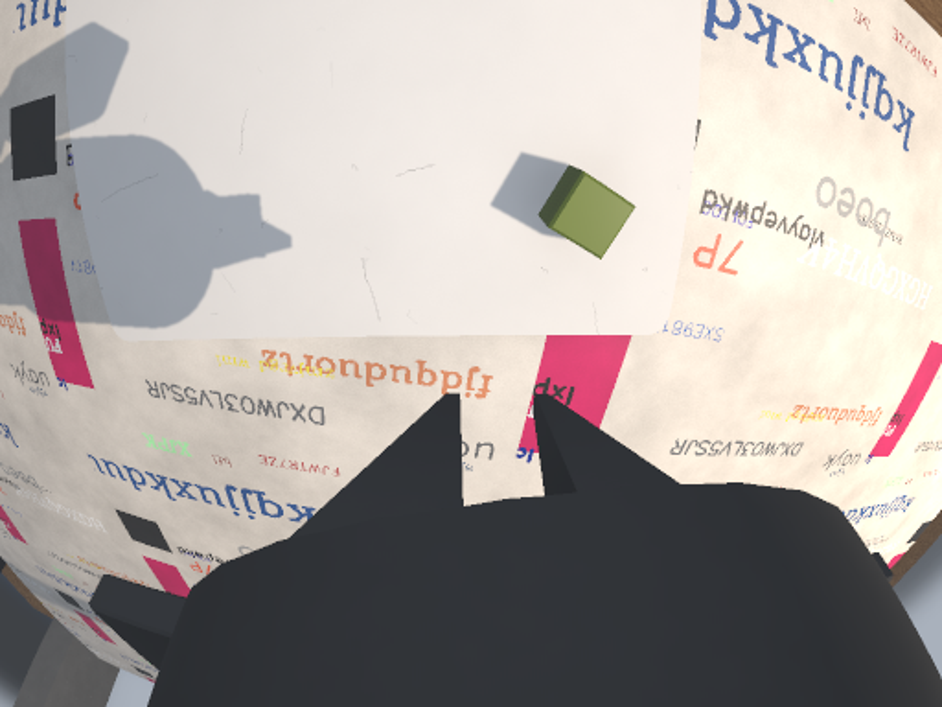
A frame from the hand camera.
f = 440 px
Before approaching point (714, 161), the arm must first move 105 mm right and 52 mm up.
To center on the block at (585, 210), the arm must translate right.
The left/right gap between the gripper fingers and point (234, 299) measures 116 mm left.
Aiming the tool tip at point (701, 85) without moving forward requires 95 mm right and 85 mm up.
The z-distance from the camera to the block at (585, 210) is 150 mm.
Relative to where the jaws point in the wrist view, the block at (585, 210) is 29 mm up.
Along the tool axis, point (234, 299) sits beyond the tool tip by 100 mm.
